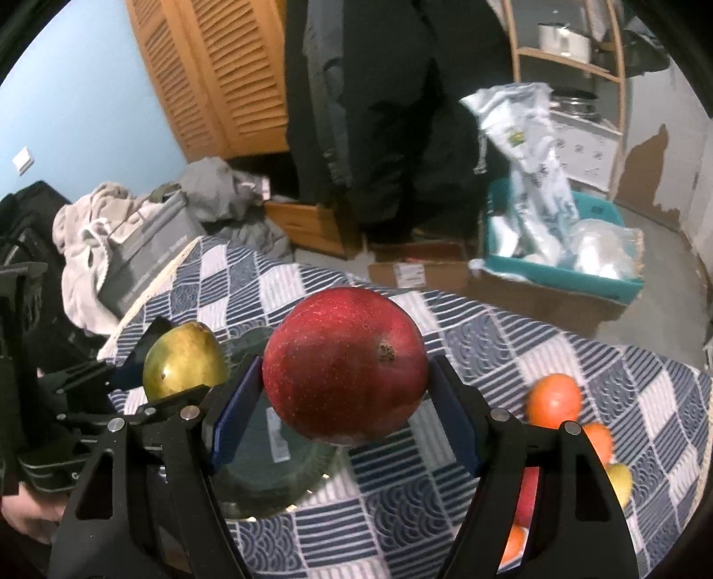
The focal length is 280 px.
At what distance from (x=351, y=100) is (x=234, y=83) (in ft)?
1.547

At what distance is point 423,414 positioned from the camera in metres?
0.257

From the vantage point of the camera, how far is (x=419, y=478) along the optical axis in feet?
0.718

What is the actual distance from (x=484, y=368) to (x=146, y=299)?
0.642 meters

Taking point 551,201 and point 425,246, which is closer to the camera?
point 551,201

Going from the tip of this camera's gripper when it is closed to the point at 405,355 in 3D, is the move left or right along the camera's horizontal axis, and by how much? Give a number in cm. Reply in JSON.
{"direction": "right", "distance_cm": 2.1}

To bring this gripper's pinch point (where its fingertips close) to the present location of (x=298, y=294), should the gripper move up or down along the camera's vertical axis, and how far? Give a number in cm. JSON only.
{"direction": "up", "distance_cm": 2.8}

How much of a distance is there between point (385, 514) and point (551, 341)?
0.876ft

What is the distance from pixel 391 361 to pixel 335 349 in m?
0.020

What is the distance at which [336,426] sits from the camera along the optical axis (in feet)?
0.301

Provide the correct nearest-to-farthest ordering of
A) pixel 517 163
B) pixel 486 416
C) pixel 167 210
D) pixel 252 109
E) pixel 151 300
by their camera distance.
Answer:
1. pixel 486 416
2. pixel 517 163
3. pixel 151 300
4. pixel 167 210
5. pixel 252 109

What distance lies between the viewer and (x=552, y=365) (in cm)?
24.7

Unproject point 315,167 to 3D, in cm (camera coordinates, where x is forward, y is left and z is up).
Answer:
(61.3, 7.0, 29.1)

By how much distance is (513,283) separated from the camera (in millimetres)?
424

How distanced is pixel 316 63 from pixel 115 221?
1.914ft

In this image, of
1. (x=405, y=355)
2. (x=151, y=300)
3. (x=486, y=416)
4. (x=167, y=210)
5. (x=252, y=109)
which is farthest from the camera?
(x=252, y=109)

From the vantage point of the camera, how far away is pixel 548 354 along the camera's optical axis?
0.253 m

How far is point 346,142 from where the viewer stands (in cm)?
50.6

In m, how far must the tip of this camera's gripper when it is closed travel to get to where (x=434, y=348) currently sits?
0.200

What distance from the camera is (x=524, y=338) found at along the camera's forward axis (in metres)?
0.275

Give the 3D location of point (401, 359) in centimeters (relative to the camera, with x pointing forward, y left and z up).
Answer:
(9.6, -2.1, -2.6)

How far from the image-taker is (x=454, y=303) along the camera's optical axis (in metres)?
0.331

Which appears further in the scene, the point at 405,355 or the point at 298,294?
the point at 298,294

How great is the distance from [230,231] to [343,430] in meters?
0.921

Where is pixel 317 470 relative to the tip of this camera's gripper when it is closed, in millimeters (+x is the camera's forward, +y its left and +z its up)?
(107, 29, -151)

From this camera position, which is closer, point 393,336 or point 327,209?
point 393,336

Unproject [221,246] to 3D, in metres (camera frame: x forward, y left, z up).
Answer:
(0.546, 0.266, 0.091)
